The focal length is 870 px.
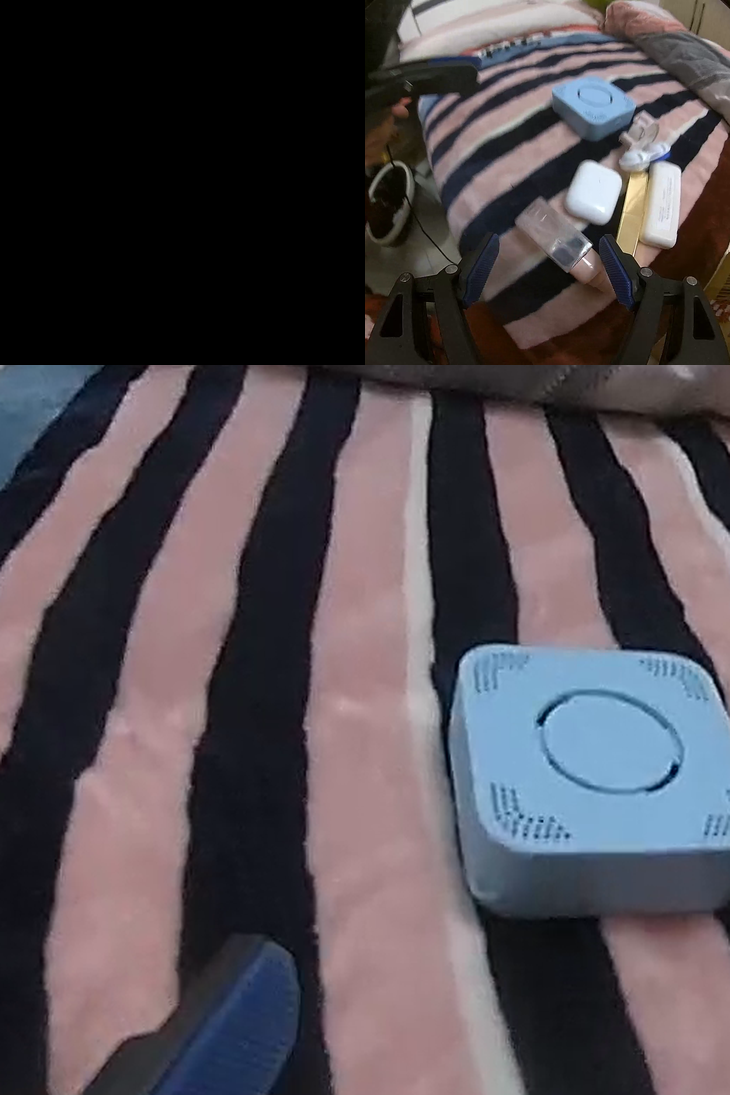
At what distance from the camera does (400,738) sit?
259mm

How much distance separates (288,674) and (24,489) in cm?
17.8

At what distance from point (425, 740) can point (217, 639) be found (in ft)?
0.27

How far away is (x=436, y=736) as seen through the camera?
261 mm

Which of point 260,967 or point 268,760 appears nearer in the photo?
point 260,967

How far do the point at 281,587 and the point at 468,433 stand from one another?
171 millimetres

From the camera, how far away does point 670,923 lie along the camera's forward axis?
214 millimetres

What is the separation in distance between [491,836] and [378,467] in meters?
0.24

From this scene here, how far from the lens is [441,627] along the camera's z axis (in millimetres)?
299

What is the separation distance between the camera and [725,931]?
211 millimetres

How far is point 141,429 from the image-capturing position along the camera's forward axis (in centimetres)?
40.9

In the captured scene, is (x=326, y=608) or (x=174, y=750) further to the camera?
(x=326, y=608)

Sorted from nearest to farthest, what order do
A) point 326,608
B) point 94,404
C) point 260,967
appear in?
1. point 260,967
2. point 326,608
3. point 94,404

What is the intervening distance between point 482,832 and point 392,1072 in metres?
0.06

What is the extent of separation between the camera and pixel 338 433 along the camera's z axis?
41.4cm

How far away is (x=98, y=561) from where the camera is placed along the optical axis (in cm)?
31.9

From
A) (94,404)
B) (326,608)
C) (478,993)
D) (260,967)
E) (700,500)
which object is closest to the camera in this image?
(260,967)

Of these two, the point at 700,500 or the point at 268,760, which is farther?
the point at 700,500

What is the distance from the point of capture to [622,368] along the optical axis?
0.43 meters

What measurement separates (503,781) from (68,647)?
0.16 m

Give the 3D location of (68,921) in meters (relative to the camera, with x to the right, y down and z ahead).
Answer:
(-0.077, 0.047, 0.206)

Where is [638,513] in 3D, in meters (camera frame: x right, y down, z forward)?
(0.120, -0.099, 0.366)

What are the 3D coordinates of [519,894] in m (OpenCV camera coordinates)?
(0.037, 0.040, 0.207)
